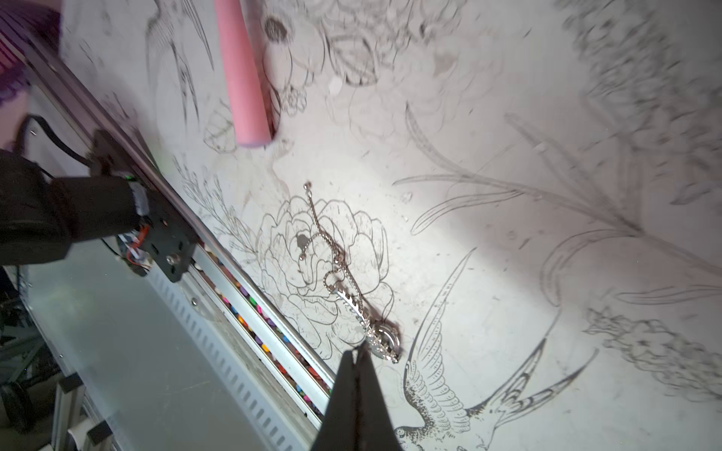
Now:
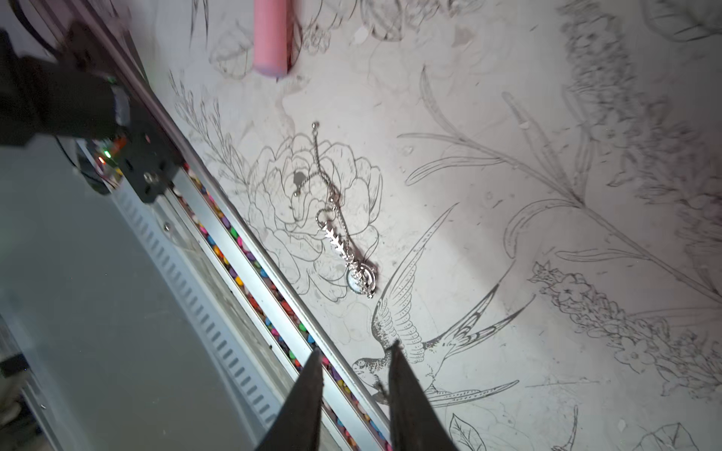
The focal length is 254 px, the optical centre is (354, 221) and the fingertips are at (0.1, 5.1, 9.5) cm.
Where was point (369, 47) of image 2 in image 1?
[346, 97]
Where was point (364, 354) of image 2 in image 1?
[402, 422]
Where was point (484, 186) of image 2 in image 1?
[504, 225]
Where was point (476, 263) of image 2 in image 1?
[512, 315]
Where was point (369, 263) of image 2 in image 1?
[388, 323]
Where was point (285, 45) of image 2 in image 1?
[265, 112]
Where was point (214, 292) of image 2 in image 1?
[244, 361]
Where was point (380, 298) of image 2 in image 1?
[407, 361]
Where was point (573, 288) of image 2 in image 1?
[650, 338]
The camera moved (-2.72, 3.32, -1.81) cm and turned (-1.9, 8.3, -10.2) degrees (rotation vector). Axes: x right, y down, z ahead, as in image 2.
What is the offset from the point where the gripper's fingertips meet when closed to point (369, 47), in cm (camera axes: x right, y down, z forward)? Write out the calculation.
Same point in image 1: (346, 97)
Lens distortion: small
With the camera's turn undone = (346, 97) rotated by (1.9, -8.3, 10.2) degrees = (332, 83)
Parallax in x = 332 - 369 = -37 px
Pixels from centre = 332 - 354 = -22 px
Depth = (focal length * move right - pixels from centre * move ahead) / parallax = (254 * (-2.72) - (-22) * (-1.81)) / (-37) = (-690.88 - 39.82) / (-37) = -730.7 / (-37) = 19.7 cm
Right of the camera ≈ 1.2 cm
Down from the camera ≈ -12.5 cm
Offset = (right, down, depth) - fingertips = (1.2, -12.5, 19.7) - (0.1, 5.1, 9.5) = (1.1, -17.6, 10.2) cm
Would closing now pinch that exact spot? no
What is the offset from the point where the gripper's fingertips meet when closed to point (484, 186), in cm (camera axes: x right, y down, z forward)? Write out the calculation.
Same point in image 1: (504, 225)
Lens distortion: small
With the camera's turn undone = (504, 225) rotated by (1.9, -8.3, 10.2) degrees = (456, 238)
Parallax in y = 238 - 186 = 52 px
Pixels from centre = 238 - 221 = 17 px
Depth = (focal length * move down - pixels from centre * move ahead) / parallax = (254 * 3.32 - 17 * (-1.81)) / 52 = (843.28 - (-30.77)) / 52 = 874.05 / 52 = 16.8 cm
Right of the camera ≈ 8.6 cm
Down from the camera ≈ -2.1 cm
Offset = (right, down, depth) - fingertips = (8.6, -2.1, 16.8) - (0.1, 5.1, 9.5) = (8.5, -7.2, 7.3) cm
Would closing now pinch that exact spot? no
